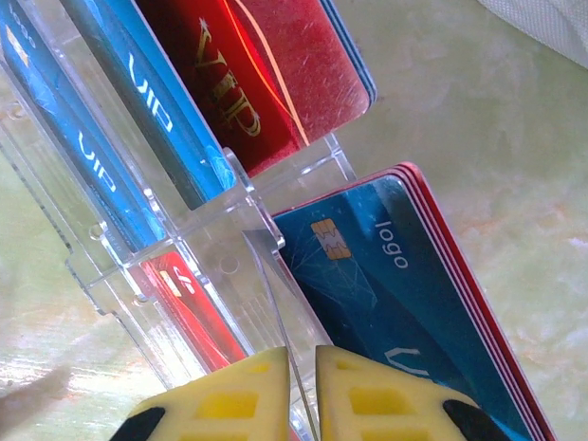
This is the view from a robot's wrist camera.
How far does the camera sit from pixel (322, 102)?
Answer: 76 millimeters
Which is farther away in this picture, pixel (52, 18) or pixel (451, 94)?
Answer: Pixel (451, 94)
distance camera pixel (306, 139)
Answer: 83 millimeters
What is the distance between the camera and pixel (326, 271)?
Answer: 100 millimeters
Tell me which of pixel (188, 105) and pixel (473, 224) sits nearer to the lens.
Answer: Pixel (188, 105)
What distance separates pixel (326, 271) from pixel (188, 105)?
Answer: 54 millimeters
